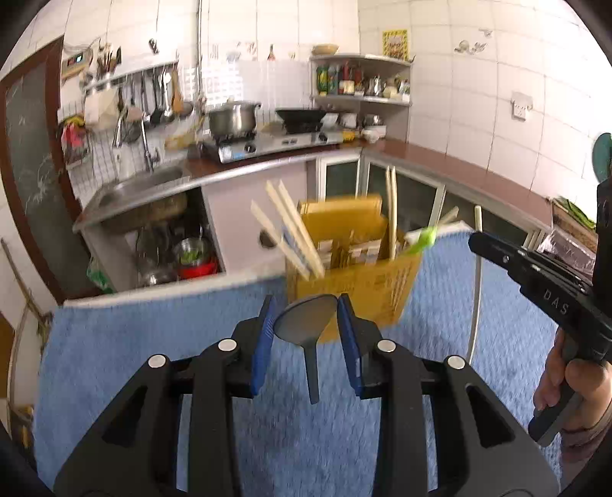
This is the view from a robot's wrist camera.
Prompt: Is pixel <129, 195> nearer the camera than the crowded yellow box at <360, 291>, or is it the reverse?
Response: The crowded yellow box at <360, 291>.

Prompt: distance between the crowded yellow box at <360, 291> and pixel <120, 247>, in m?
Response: 1.396 m

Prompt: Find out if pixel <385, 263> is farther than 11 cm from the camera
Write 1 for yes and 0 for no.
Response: 1

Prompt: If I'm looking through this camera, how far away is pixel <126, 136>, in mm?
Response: Somewhere near 947 mm.

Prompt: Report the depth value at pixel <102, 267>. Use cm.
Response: Maybe 74.2 cm.

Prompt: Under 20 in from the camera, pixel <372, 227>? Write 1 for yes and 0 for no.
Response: 1

